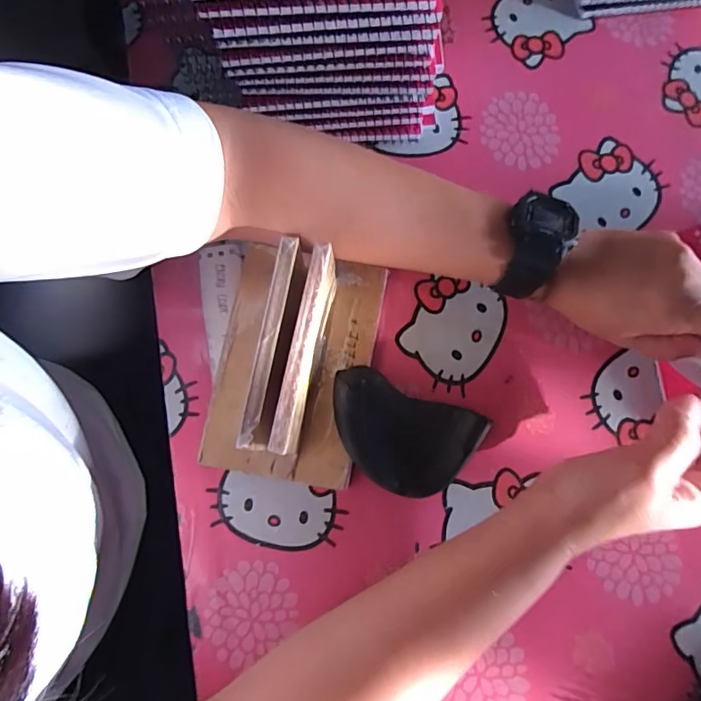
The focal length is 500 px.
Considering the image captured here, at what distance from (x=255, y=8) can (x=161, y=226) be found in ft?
0.425

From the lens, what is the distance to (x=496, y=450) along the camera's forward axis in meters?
0.351

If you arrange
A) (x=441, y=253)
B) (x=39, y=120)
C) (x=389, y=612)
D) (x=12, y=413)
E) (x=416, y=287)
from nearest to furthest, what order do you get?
1. (x=39, y=120)
2. (x=12, y=413)
3. (x=389, y=612)
4. (x=441, y=253)
5. (x=416, y=287)

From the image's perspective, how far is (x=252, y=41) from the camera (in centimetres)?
29.4

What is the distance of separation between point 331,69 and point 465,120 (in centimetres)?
12.9

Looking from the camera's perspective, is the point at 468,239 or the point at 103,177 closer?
the point at 103,177

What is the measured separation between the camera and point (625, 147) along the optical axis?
1.290ft

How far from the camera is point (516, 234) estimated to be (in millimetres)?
307

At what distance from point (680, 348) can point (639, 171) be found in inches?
6.24

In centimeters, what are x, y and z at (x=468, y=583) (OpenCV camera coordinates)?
(6.5, 12.8, 27.5)

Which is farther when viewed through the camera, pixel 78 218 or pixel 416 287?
pixel 416 287

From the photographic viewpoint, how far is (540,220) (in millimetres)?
303

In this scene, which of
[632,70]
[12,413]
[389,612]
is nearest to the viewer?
[12,413]

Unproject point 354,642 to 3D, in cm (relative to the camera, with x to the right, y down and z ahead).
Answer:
(0.2, 16.3, 27.8)

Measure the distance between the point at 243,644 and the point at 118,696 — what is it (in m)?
0.107

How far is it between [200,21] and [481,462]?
0.323 m

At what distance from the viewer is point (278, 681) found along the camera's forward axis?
0.923 ft

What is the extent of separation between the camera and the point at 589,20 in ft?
1.365

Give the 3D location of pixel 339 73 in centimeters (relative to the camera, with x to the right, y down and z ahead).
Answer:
(-0.7, -18.0, 32.5)

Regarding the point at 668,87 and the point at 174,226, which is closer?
the point at 174,226

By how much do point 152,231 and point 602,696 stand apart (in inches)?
15.70

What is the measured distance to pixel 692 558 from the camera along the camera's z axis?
0.337 metres

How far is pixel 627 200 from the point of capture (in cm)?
38.6
